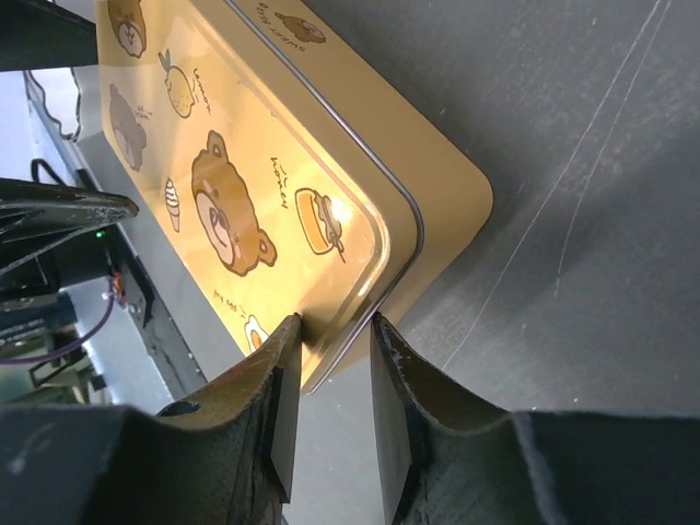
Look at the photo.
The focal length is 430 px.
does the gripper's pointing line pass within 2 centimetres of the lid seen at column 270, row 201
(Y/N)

N

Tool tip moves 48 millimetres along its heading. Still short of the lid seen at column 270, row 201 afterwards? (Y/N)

N

